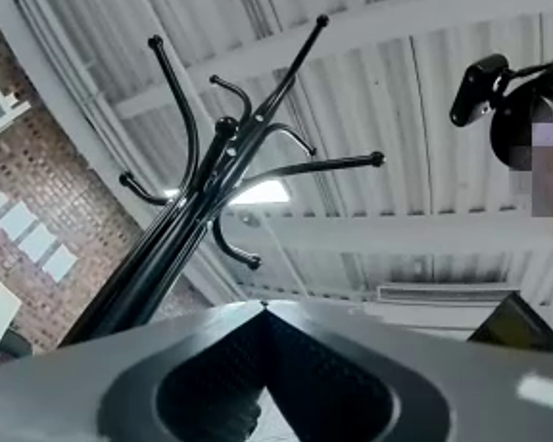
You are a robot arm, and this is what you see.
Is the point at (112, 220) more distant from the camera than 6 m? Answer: No
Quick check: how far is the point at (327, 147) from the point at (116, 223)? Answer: About 2.34 m
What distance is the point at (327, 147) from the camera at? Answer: About 2.19 m
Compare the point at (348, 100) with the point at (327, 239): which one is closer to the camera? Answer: The point at (348, 100)
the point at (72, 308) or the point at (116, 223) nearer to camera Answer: The point at (72, 308)
